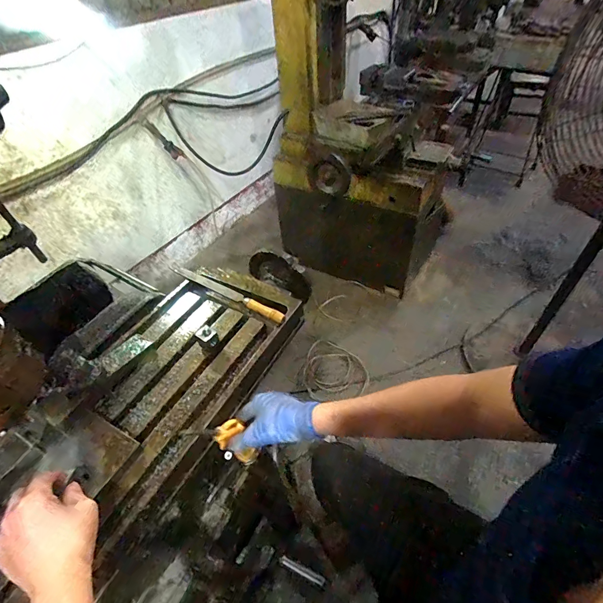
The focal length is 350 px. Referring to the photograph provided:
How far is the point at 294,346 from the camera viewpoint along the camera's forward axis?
1.55m

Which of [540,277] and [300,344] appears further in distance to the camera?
[540,277]

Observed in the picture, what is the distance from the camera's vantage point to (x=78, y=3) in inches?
51.87

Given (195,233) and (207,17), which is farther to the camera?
(195,233)

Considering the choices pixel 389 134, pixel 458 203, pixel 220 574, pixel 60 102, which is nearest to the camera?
pixel 220 574

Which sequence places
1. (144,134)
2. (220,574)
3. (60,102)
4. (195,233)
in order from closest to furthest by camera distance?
(220,574)
(60,102)
(144,134)
(195,233)

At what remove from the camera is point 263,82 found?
2.21 metres

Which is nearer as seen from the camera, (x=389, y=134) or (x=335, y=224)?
(x=389, y=134)

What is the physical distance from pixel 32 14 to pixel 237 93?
3.434ft

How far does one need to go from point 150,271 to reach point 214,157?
780mm

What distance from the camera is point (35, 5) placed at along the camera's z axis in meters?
1.30

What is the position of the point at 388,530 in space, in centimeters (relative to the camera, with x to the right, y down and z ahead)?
(14.1, 37.1, 57.4)

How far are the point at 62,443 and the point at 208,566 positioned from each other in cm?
27.9

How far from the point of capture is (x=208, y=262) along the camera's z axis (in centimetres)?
225.1

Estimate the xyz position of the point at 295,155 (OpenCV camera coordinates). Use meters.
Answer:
(-0.027, -0.666, 1.620)

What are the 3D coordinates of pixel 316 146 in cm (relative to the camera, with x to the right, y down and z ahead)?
(5.3, -55.9, 127.5)

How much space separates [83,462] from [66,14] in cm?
167.9

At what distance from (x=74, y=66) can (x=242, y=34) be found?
1.01m

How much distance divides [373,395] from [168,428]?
28.3cm

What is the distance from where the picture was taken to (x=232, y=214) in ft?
7.75

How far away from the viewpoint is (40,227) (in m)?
1.43

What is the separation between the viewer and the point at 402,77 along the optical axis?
1.29 metres

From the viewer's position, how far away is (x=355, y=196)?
152.2 centimetres
